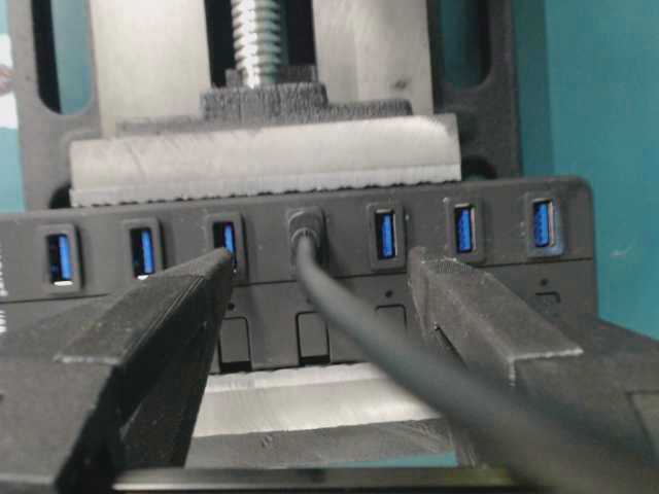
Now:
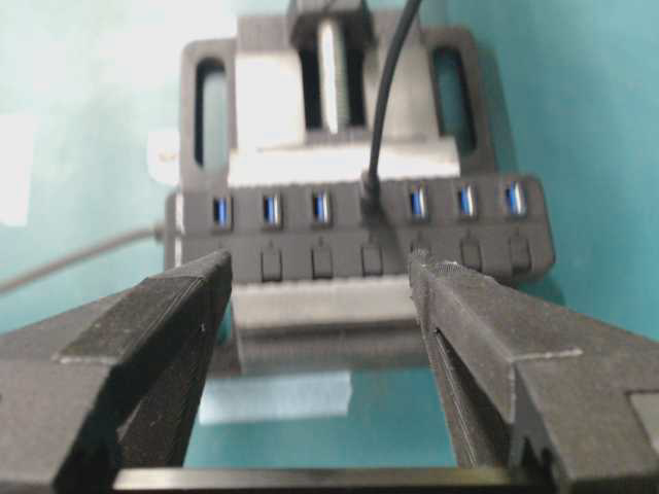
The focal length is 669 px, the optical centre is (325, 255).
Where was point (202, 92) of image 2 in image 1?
out of view
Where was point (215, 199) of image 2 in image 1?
[50, 235]
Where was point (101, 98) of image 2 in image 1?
out of view
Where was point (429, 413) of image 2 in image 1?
[395, 462]
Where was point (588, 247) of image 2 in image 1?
[636, 227]
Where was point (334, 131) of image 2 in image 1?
[252, 85]
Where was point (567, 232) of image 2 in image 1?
[610, 203]
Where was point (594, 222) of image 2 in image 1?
[651, 187]
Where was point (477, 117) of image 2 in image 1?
[494, 16]
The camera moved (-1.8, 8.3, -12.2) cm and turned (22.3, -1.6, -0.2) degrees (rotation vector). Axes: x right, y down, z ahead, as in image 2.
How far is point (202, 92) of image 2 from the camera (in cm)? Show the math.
Same point in image 1: out of view, so can't triangulate
Depth ≈ 36.8 cm
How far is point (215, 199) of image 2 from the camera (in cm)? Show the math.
Same point in image 1: (50, 235)
Lens distortion: small
With the camera's turn undone = (50, 235) rotated by (-22.3, 1.6, 0.2) degrees = (54, 504)
Disparity in y = 504 - 199 = 305 px
Pixels from centre = 504 - 255 = 249 px
Depth = (focal length · move down - pixels from centre · move ahead) / disparity = (669 · 8.3 - 249 · (-12.2)) / 305 = (5552.7 - (-3037.8)) / 305 = 8590.5 / 305 = 28.2 cm
